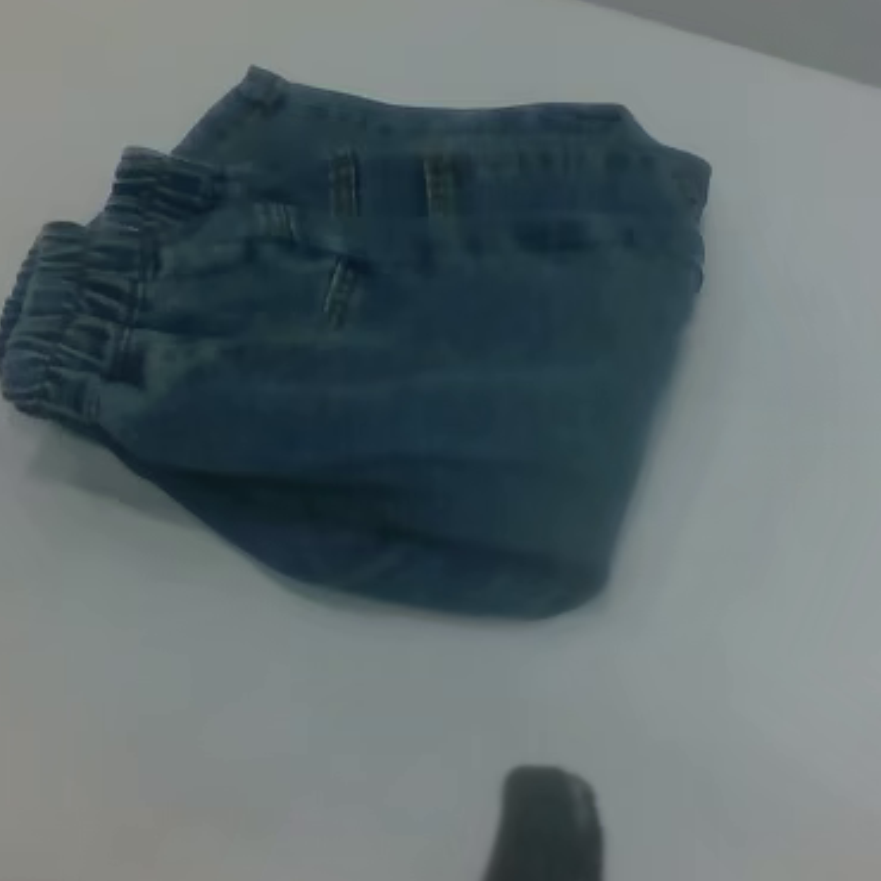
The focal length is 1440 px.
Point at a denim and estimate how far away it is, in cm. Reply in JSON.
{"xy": [377, 332], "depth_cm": 60.2}
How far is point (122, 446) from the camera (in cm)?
54.4
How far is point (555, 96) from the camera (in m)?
0.75
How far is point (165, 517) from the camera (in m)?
0.56
